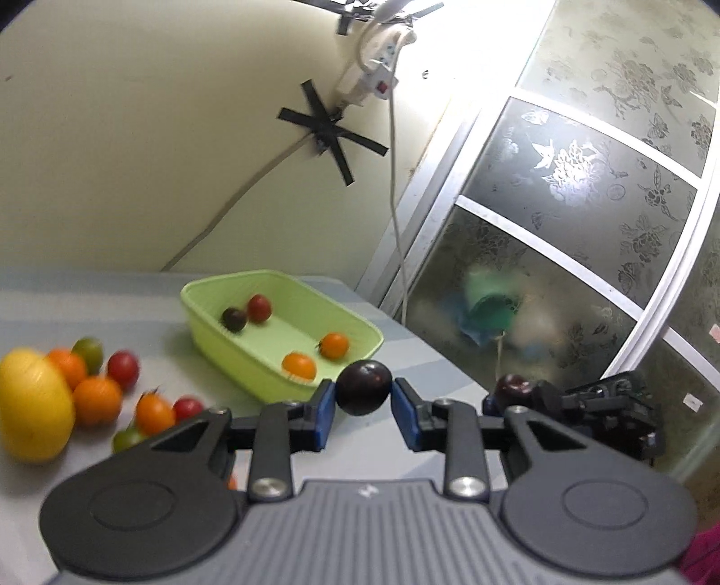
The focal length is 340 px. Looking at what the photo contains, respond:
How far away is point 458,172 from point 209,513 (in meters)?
0.667

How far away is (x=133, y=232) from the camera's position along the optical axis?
325 mm

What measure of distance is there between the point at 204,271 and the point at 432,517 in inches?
18.26

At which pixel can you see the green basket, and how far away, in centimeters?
[361, 324], 37.5 centimeters

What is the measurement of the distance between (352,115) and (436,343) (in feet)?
1.499

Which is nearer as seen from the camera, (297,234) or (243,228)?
(243,228)

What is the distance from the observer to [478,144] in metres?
0.576

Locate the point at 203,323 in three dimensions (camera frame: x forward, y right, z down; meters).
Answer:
(0.252, -0.135, 0.014)

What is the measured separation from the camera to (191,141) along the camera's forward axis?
313mm

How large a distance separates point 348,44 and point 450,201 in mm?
359

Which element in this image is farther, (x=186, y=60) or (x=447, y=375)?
(x=447, y=375)

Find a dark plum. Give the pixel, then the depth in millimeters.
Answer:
(362, 387), 139 millimeters

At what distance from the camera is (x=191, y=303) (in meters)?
0.258

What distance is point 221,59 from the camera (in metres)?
0.270

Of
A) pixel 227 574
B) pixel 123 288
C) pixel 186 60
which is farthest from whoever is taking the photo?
pixel 123 288

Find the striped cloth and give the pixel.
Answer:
(405, 351)

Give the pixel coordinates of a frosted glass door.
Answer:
[585, 226]

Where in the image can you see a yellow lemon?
(34, 412)

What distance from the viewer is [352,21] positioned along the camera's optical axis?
0.332 metres

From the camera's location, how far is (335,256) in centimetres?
61.5

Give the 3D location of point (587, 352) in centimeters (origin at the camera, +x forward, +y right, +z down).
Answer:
(48.9, 38.4, 7.9)

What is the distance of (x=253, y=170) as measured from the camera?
397 millimetres
